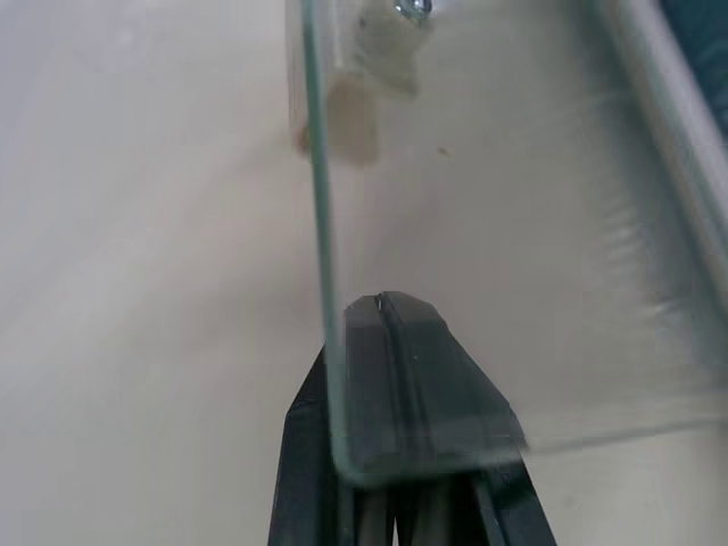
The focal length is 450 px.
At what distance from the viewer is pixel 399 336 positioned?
0.07 metres

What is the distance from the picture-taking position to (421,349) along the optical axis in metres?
0.07

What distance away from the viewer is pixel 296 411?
66 millimetres

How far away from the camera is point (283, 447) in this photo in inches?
2.44
